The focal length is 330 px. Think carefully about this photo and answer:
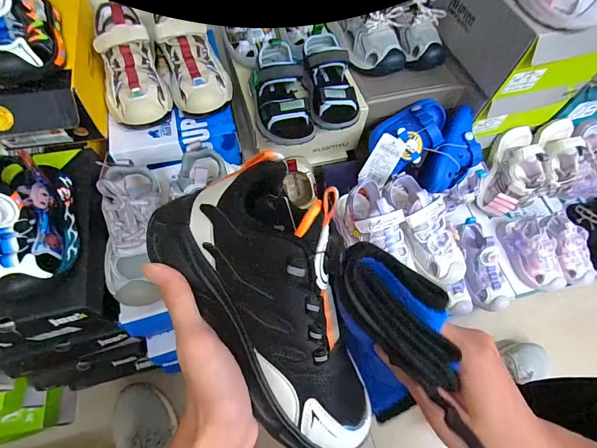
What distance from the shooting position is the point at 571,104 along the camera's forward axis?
0.682 meters

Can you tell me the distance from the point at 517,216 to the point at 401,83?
497mm

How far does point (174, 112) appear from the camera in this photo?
1.809 feet

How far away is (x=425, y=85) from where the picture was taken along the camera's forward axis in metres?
0.619

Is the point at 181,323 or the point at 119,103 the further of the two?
the point at 119,103

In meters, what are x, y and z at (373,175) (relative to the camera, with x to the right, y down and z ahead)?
(0.132, -0.085, 0.584)

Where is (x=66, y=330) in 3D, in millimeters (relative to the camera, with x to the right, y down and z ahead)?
(-309, 142, 441)

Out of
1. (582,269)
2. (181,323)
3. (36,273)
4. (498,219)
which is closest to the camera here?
(181,323)

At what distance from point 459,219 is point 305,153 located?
17.30 inches

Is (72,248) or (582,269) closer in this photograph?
(72,248)

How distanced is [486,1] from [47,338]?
83.4 centimetres

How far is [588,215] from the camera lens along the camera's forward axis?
794mm

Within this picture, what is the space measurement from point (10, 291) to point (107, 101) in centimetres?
32.0

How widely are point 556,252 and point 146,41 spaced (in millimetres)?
898

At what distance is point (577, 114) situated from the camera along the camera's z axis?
73.0 cm

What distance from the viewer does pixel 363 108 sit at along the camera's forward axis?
58.9 centimetres

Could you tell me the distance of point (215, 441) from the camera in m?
0.195

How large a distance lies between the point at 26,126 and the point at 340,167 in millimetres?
471

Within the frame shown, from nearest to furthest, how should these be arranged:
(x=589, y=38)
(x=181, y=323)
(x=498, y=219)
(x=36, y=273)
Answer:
(x=181, y=323) → (x=36, y=273) → (x=589, y=38) → (x=498, y=219)

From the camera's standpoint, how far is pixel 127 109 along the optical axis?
0.503 metres

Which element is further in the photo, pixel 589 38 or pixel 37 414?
pixel 37 414

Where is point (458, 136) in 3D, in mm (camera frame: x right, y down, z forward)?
(285, -155, 587)

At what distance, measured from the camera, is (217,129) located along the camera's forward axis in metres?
0.545
